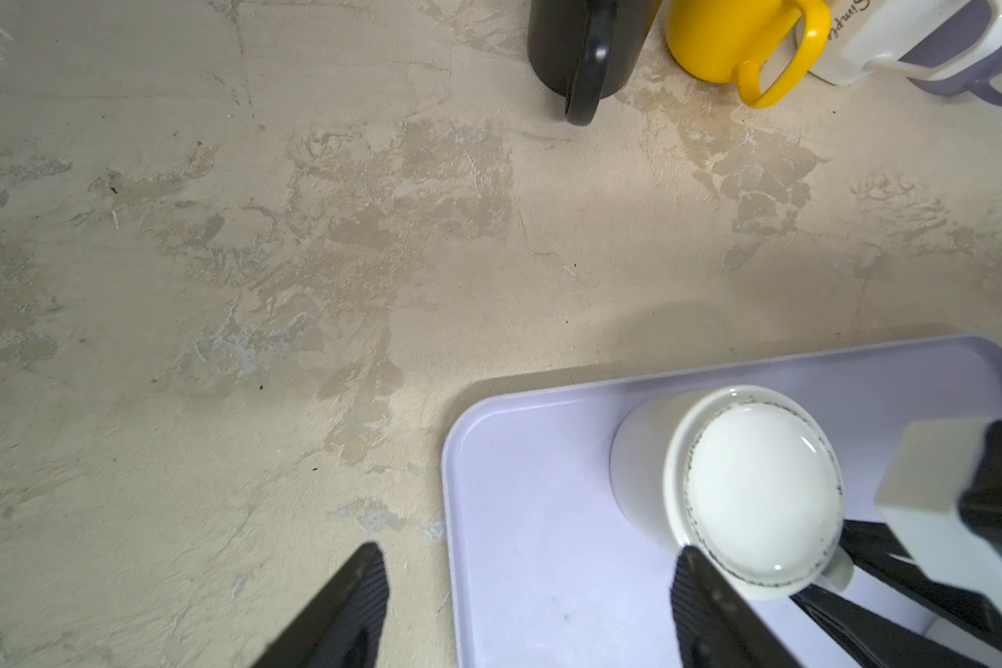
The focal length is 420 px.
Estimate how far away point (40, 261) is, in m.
0.246
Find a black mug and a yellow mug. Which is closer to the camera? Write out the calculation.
Black mug: pixel (597, 3), depth ≈ 22.2 cm
Yellow mug: pixel (740, 3), depth ≈ 25.0 cm
Compare the depths: 22.2 < 25.0
Closer: black mug
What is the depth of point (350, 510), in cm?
23.6
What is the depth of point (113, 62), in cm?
27.5
